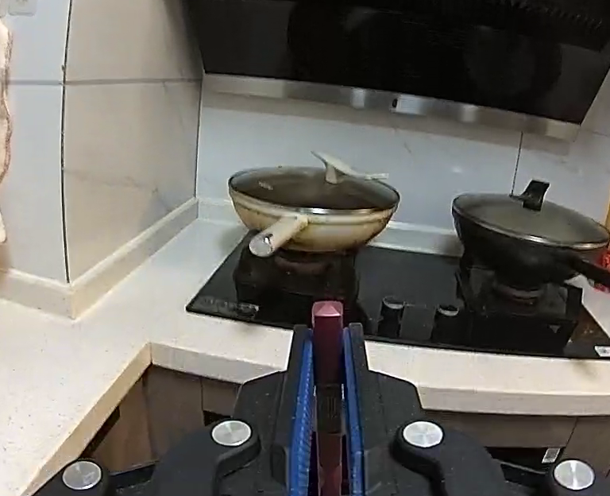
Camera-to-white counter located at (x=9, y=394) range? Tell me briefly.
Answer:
It's roughly 0.510 metres from the lens.
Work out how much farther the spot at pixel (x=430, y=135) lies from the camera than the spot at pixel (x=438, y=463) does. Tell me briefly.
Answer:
The spot at pixel (x=430, y=135) is farther by 1.037 metres.
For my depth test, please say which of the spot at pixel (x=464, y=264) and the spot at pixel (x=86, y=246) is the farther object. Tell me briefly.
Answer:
It would be the spot at pixel (x=464, y=264).
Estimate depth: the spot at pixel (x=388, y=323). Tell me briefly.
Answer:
Looks like 0.799 metres.
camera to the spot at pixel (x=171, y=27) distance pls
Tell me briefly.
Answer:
Roughly 0.898 metres.
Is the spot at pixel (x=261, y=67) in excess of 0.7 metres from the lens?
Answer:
yes
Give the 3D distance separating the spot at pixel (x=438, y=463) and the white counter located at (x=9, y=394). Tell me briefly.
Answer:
Approximately 0.605 metres.
